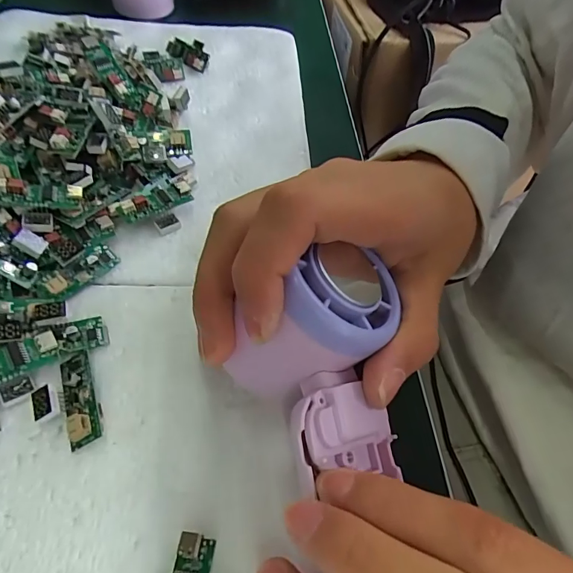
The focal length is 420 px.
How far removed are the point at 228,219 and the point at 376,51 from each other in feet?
1.17

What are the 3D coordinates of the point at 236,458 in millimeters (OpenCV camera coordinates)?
(-19, 67, 166)

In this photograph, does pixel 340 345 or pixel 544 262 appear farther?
pixel 544 262

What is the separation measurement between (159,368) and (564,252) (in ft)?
0.73

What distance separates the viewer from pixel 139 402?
0.18 metres

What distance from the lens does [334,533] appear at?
0.11 m

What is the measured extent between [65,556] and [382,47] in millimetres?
456

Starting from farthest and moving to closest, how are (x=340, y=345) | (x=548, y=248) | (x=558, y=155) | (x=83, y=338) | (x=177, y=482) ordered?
(x=548, y=248)
(x=558, y=155)
(x=83, y=338)
(x=177, y=482)
(x=340, y=345)

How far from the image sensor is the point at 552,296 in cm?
25.1

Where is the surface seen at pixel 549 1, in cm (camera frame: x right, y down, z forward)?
(15.8, -17.2, 25.6)

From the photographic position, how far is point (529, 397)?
284 mm

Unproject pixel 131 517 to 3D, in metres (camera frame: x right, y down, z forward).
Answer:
(-0.056, 0.083, 0.152)

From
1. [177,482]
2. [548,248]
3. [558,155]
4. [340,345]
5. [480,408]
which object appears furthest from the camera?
[480,408]

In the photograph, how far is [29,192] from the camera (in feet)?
0.65

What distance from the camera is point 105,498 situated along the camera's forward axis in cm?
15.6

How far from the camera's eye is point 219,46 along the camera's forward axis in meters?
0.34

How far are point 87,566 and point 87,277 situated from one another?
0.393ft

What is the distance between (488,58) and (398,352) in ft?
0.84

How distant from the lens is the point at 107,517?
0.15m

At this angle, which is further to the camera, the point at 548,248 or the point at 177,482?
the point at 548,248

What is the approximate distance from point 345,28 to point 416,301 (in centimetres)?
39.3

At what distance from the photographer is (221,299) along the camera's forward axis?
0.15 metres

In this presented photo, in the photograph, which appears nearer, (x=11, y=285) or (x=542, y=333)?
(x=11, y=285)
